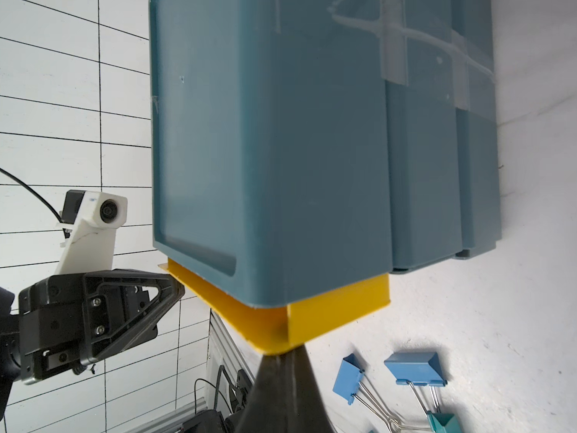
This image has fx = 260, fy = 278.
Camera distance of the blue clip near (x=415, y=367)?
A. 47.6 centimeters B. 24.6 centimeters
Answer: B
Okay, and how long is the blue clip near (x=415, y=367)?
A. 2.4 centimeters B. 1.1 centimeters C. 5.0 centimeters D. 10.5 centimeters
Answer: C
